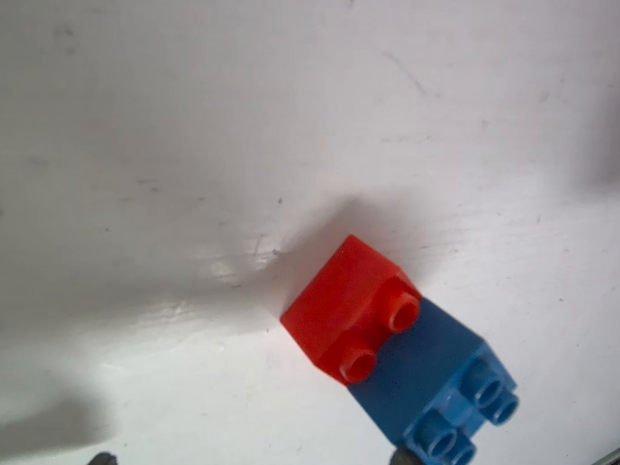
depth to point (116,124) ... 6.7 cm
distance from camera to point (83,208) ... 6.9 cm
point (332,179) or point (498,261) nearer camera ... point (332,179)
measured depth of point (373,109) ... 9.4 cm
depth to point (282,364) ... 11.6 cm
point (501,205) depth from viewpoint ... 13.5 cm
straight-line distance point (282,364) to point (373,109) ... 7.2 cm
